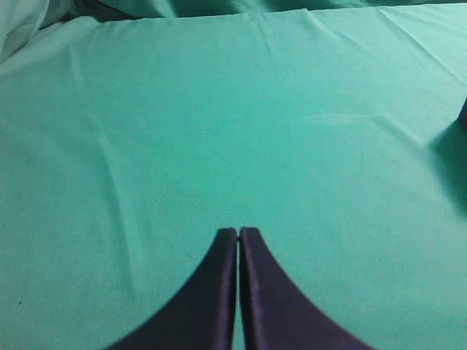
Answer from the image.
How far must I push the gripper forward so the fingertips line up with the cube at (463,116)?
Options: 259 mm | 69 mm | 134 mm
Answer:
259 mm
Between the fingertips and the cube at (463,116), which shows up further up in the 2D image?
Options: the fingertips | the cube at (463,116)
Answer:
the cube at (463,116)
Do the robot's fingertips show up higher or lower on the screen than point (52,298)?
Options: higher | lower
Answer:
higher
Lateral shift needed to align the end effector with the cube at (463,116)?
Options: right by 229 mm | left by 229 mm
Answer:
right by 229 mm
